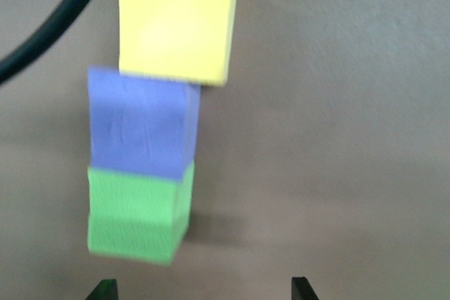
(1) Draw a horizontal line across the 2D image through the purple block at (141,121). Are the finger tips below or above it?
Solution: The finger tips appear below the purple block at (141,121) in the 2D image.
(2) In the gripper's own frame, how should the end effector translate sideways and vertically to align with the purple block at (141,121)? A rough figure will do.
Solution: The gripper should go 4 centimetres to the left and 9 centimetres up.
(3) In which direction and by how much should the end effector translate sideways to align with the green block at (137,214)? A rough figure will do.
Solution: 5 centimetres to the left, approximately.
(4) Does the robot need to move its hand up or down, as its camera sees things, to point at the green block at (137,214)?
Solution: Should be up.
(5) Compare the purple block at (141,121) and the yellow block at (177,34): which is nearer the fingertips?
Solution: The answer is the purple block.
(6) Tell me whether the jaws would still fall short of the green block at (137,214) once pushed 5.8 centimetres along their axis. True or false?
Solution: false
